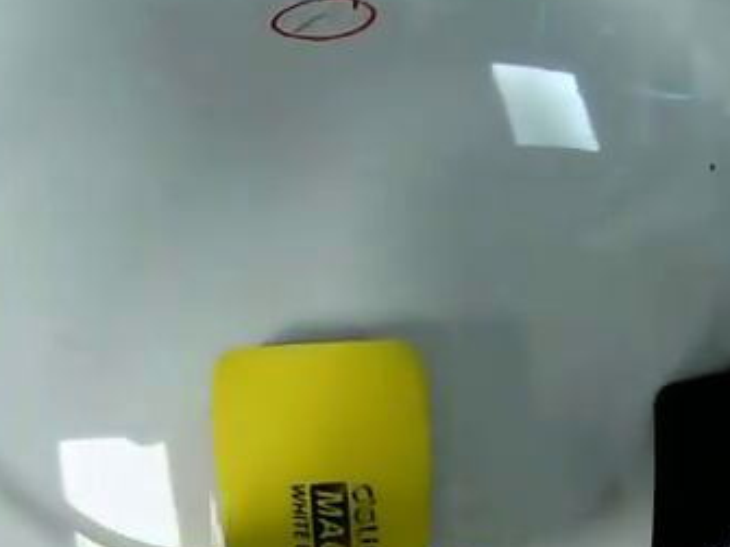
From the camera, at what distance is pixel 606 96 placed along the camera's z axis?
0.541 feet

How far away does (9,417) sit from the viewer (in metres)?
0.11

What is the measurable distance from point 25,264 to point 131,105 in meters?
0.07

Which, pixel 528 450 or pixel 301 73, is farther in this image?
pixel 301 73

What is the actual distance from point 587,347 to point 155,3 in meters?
0.21

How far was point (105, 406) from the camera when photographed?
0.380 feet

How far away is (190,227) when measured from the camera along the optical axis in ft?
0.43

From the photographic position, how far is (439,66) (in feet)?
0.51

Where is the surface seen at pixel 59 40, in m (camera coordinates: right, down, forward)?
(-0.123, -0.107, 0.146)

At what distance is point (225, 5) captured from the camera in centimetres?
15.5

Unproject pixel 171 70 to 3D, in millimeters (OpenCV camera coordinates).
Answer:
(-67, -76, 145)

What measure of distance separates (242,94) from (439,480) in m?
0.14

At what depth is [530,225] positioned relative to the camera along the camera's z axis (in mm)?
144

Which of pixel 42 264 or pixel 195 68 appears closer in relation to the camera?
pixel 42 264

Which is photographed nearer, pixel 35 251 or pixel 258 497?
pixel 258 497

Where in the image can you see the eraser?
(321, 482)

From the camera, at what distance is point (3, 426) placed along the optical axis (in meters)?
0.11

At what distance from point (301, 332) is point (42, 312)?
85mm
